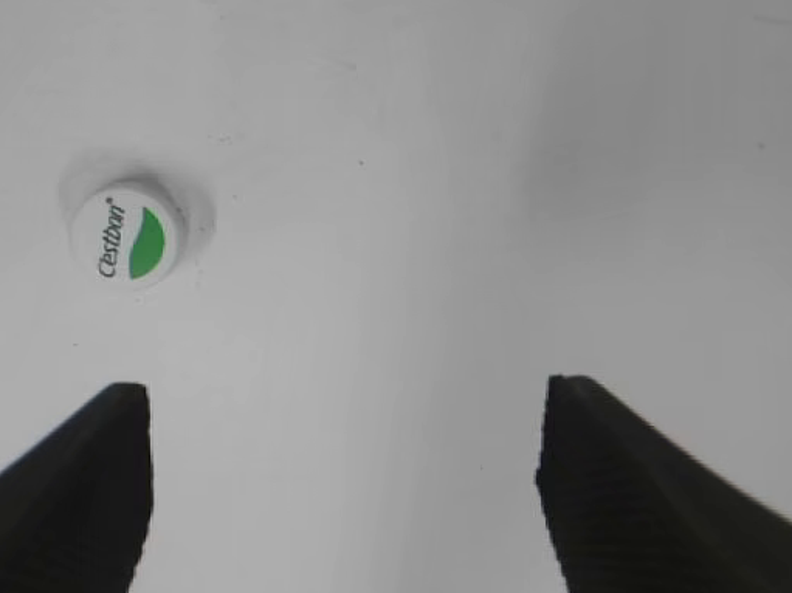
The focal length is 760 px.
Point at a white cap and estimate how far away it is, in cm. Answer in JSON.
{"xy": [127, 229], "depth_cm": 21.5}
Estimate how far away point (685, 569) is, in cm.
7.6
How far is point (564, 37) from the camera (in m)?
0.219
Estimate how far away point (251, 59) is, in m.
0.216
